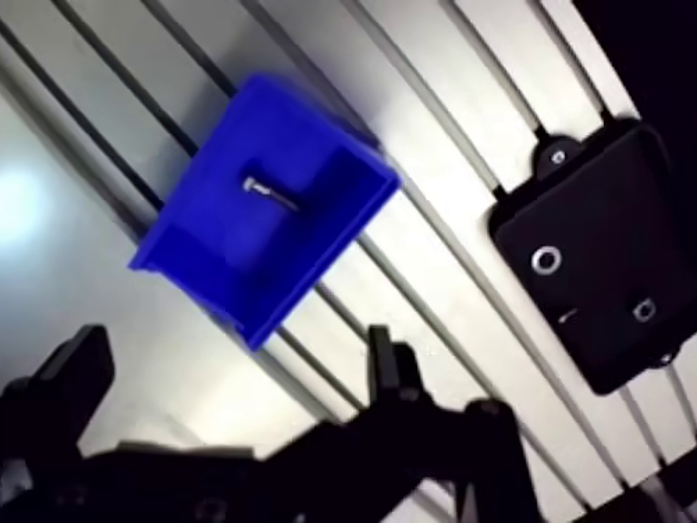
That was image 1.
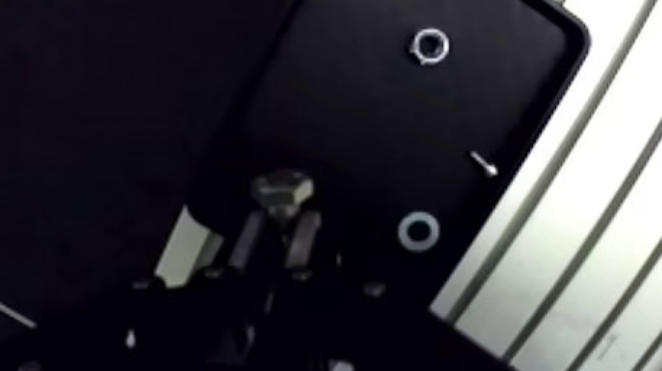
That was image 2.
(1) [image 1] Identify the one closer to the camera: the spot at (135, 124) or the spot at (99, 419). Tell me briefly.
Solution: Closer: the spot at (135, 124)
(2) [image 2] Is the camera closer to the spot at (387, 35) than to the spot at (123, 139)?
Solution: yes
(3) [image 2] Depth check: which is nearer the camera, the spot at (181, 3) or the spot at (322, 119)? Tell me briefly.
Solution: That would be the spot at (322, 119).
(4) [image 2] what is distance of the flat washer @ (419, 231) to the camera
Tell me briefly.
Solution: Depth: 312 mm.
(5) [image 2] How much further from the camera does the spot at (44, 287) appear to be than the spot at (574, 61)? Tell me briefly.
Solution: Just about 1180 mm.
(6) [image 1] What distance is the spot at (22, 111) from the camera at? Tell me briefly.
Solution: Approximately 341 mm.
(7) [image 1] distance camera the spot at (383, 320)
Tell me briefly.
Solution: 416 mm from the camera.
